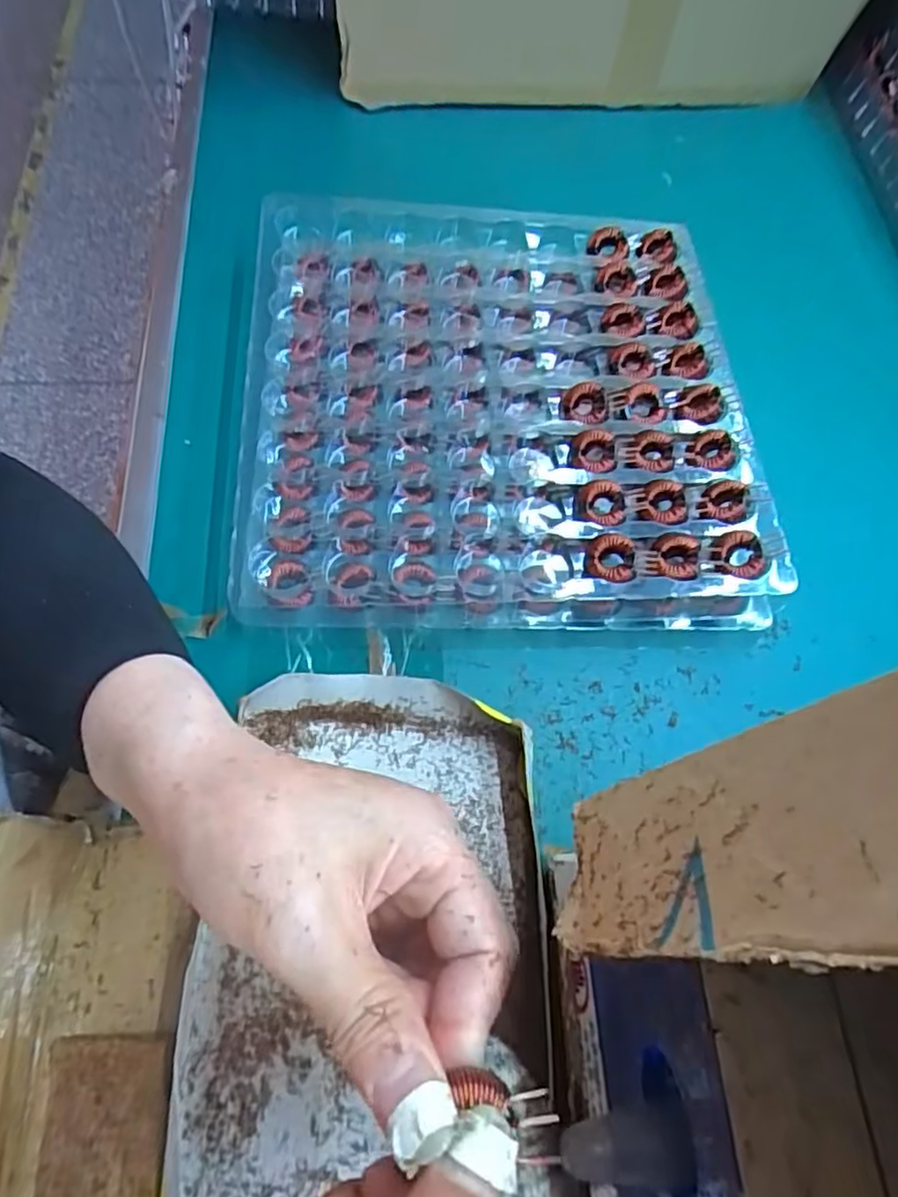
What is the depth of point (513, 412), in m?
0.382
